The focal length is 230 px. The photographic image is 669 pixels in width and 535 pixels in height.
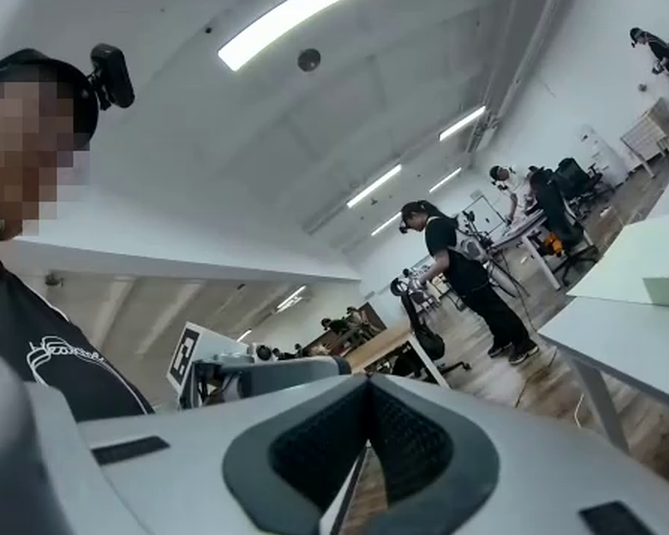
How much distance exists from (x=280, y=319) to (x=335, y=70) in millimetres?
6203

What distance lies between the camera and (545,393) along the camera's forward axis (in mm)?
961

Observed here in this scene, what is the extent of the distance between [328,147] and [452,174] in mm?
4010

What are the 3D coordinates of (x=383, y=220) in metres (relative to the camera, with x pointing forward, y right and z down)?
(6.179, 1.369, -1.338)

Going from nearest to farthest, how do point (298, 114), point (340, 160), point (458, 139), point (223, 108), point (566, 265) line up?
1. point (566, 265)
2. point (223, 108)
3. point (298, 114)
4. point (340, 160)
5. point (458, 139)

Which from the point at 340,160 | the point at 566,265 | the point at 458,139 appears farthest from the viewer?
the point at 458,139

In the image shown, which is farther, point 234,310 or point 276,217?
point 234,310

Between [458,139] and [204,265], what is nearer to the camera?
[204,265]

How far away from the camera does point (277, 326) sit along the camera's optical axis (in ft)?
22.317

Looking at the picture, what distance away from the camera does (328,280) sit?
4985 millimetres

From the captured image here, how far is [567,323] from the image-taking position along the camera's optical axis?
34.0cm

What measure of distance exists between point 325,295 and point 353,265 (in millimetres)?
1152

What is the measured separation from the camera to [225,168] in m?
3.095

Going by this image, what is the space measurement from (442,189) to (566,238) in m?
4.818

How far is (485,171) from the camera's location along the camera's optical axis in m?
5.444

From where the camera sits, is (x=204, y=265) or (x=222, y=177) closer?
(x=204, y=265)

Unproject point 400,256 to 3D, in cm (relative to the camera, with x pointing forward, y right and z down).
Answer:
(575.8, 172.1, -29.9)

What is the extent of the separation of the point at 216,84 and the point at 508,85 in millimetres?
5150

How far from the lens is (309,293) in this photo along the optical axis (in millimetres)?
6474

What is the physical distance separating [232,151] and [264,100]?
0.828m

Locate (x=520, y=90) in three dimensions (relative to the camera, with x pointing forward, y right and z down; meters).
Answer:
(3.117, 3.853, -3.938)

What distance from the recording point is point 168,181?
2213mm

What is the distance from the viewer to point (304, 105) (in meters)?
2.845
